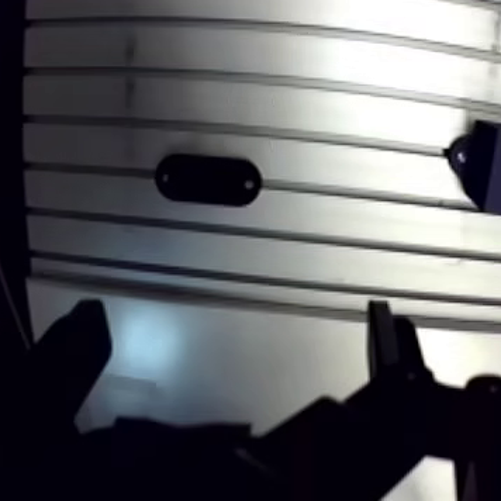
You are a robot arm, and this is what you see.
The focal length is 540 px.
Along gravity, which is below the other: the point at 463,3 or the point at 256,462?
The point at 463,3
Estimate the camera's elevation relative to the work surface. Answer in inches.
19.9in
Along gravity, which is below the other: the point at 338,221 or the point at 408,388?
The point at 338,221
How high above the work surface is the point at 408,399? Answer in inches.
16.1in
